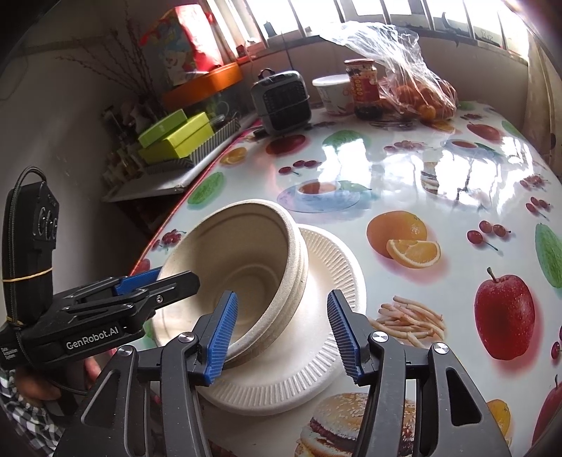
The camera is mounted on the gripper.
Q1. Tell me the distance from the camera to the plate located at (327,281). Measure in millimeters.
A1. 169 millimetres

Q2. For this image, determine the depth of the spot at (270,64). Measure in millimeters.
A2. 569 millimetres

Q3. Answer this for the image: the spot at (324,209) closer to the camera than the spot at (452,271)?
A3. no

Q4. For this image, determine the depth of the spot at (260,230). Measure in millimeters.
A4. 173 millimetres

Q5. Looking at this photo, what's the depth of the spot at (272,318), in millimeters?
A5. 100 millimetres

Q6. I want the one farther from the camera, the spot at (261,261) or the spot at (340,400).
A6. the spot at (261,261)

